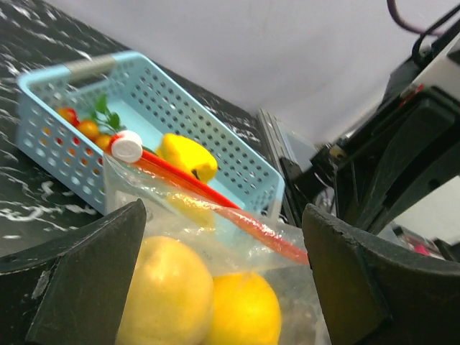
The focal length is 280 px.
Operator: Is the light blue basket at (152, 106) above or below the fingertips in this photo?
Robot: Above.
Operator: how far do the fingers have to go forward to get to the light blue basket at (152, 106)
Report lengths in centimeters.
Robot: 28.5 cm.
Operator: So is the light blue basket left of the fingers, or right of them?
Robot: Left.
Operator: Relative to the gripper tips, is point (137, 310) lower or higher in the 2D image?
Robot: Lower.
